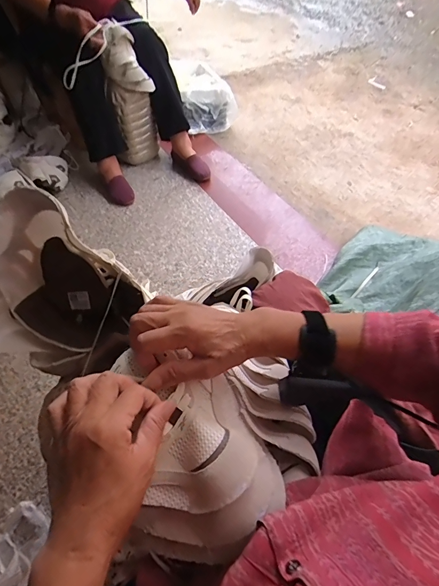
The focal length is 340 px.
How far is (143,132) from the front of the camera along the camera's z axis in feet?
4.31

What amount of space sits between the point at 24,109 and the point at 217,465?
1910 millimetres

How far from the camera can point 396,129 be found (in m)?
1.80

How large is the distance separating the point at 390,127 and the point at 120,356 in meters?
1.99

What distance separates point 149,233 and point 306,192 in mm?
653

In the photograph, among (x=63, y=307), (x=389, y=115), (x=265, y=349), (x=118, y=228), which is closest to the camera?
(x=265, y=349)

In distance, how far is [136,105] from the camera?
122.5 centimetres

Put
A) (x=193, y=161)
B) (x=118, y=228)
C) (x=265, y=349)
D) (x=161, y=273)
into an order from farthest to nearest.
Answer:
(x=193, y=161), (x=118, y=228), (x=161, y=273), (x=265, y=349)

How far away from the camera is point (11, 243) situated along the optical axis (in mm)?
363

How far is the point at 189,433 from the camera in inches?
12.36

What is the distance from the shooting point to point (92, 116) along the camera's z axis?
119.5 centimetres

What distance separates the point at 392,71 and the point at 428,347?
2580 mm

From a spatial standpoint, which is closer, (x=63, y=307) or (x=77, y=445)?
(x=77, y=445)

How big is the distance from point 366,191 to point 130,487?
1472mm

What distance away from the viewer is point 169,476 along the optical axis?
0.31 meters

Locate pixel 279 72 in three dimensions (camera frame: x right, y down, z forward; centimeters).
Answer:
(36.1, -132.2, 201.4)

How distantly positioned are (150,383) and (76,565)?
0.14m

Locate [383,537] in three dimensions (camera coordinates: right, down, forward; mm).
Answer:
(109, 163, 224)

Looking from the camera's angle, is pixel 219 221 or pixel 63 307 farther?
pixel 219 221

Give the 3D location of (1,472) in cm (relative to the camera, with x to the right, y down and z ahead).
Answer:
(-48.8, 40.2, 75.2)

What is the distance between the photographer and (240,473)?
0.29m

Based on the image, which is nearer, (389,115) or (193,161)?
(193,161)

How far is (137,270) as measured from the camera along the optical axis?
1.07m
